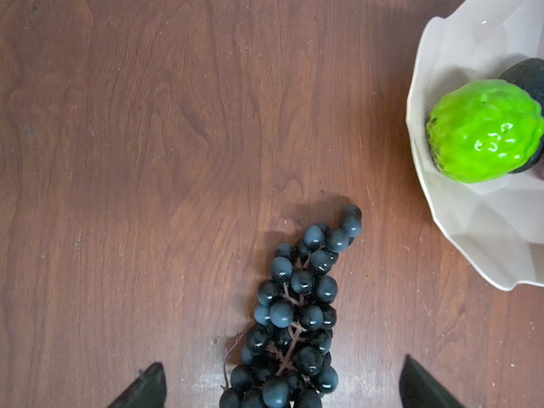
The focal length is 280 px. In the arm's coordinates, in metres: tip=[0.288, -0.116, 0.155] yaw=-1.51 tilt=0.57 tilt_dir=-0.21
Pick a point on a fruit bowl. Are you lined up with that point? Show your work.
Fruit bowl: at (532, 235)
Going straight down, the gripper lands at: (256, 301)
Error right in the image ≈ 0.240 m
Error up in the image ≈ 0.047 m
Image right, in the arm's axes = (cos(yaw), sin(yaw)) = (cos(-1.51), sin(-1.51)) = (0.061, -0.998)
Image up, in the arm's axes = (-sin(yaw), cos(yaw)) = (0.998, 0.061)
Move = error right · image right + error up · image up = 0.240 · (0.061, -0.998) + 0.047 · (0.998, 0.061) = (0.062, -0.237) m
Goal = tip + move = (0.288, -0.116) + (0.062, -0.237) = (0.350, -0.353) m
Distance to move = √(0.062² + (-0.237)²) = 0.245 m
Lined up (within 0.02 m)? 0.245 ≥ 0.02, so no
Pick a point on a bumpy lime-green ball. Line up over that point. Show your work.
Bumpy lime-green ball: at (486, 124)
Going straight down, the gripper lands at: (256, 301)
Error right in the image ≈ 0.176 m
Error up in the image ≈ 0.128 m
Image right, in the arm's axes = (cos(yaw), sin(yaw)) = (cos(-1.51), sin(-1.51)) = (0.061, -0.998)
Image up, in the arm's axes = (-sin(yaw), cos(yaw)) = (0.998, 0.061)
Move = error right · image right + error up · image up = 0.176 · (0.061, -0.998) + 0.128 · (0.998, 0.061) = (0.138, -0.168) m
Goal = tip + move = (0.288, -0.116) + (0.138, -0.168) = (0.426, -0.284) m
Distance to move = √(0.138² + (-0.168)²) = 0.217 m
Lined up before the move (within 0.02 m)? 0.217 ≥ 0.02, so no
